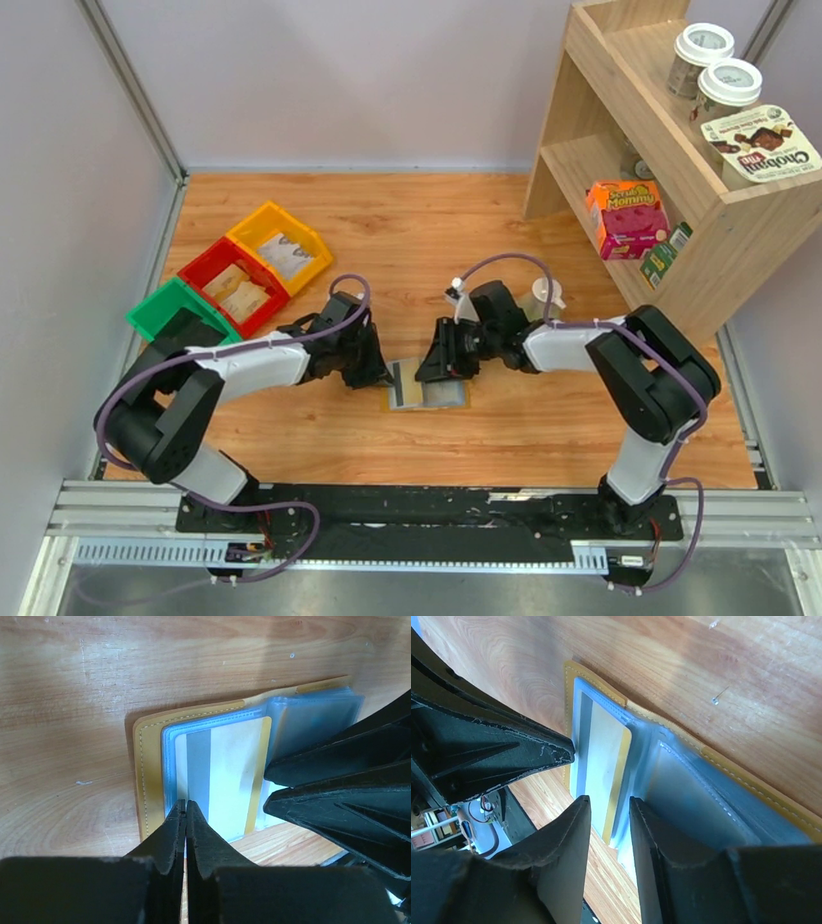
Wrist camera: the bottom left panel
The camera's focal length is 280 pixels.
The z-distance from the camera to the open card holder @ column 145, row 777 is 14 cm.
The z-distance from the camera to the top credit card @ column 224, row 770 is 15 cm.
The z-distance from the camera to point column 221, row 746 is 15 cm.
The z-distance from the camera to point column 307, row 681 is 17 cm.
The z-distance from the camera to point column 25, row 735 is 10 cm.
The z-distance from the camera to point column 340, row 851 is 38 cm.
